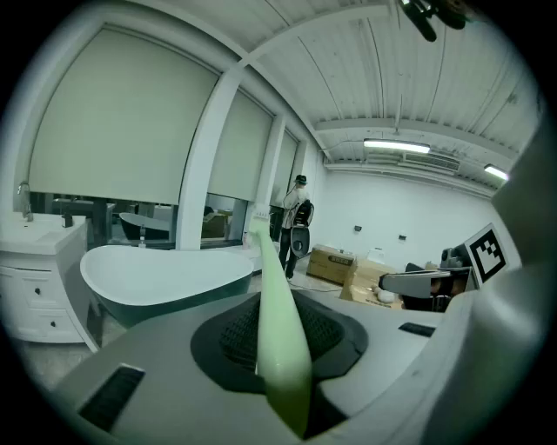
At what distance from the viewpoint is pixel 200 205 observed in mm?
1140

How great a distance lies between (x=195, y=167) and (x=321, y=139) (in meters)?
2.53

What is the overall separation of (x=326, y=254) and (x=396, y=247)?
2132mm

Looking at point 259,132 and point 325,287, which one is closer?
point 259,132

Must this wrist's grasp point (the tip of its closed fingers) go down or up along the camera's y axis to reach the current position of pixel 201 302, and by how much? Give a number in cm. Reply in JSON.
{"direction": "down", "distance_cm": 40.1}

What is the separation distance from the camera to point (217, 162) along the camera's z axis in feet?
4.27

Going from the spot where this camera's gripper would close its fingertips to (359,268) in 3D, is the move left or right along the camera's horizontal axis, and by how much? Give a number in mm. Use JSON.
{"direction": "right", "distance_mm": 902}

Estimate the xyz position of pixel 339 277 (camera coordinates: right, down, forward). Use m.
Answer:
(1.069, 0.942, 2.069)

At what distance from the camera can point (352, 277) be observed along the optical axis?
1342 millimetres

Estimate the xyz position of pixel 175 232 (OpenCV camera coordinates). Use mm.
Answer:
(-1099, 95, 1194)

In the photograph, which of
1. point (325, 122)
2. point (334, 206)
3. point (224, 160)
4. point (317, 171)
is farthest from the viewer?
point (334, 206)

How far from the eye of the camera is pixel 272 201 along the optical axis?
223.4cm

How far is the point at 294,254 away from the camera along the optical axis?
6.713ft

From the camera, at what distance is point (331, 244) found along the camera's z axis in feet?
11.29

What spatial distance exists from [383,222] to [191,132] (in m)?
4.02

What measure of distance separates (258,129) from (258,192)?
3.039 ft

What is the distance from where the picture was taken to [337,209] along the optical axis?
3398 mm

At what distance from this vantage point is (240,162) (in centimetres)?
154.1

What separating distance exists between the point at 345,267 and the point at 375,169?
237.7 cm

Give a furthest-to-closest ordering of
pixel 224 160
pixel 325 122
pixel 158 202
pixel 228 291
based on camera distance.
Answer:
1. pixel 325 122
2. pixel 224 160
3. pixel 158 202
4. pixel 228 291

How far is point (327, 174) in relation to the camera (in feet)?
11.58

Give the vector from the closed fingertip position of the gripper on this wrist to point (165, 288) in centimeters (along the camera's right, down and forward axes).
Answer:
(-93.9, 48.2, 71.4)

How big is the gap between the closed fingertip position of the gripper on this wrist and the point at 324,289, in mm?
2156

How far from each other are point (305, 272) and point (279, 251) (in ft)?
2.23

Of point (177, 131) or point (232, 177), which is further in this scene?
point (232, 177)

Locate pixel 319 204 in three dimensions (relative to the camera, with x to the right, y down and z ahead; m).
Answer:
(1.128, -0.518, 3.458)

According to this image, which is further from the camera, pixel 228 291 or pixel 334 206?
pixel 334 206
